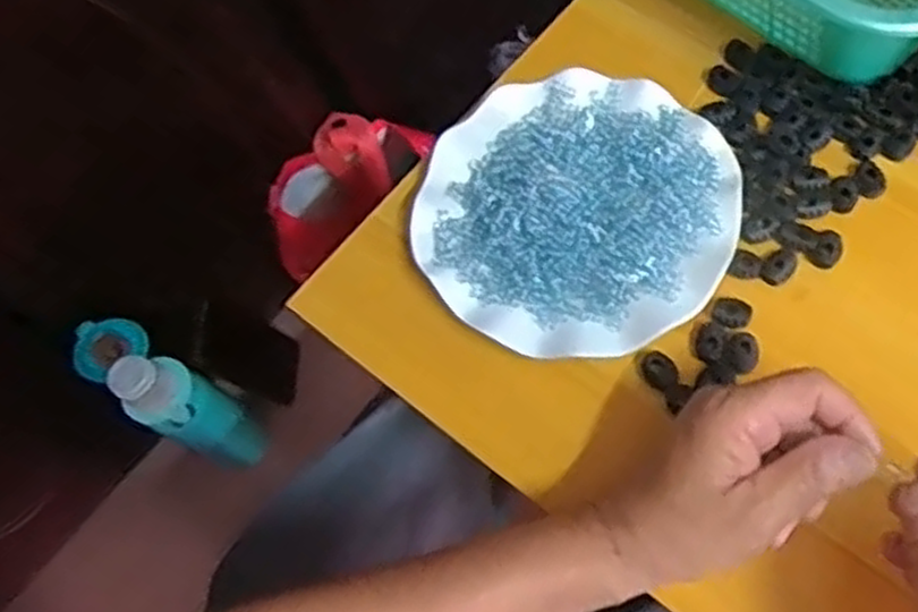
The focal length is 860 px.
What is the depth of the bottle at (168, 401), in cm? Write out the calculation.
Endpoints: (79, 325), (257, 463)
Actual size ≈ 22.4 cm
Apparent size = √((257 − 79)² + (463 − 325)²) = 225 px
Distance = focal length × actual size / apparent size = 860 × 22.4 / 225 = 85.6 cm
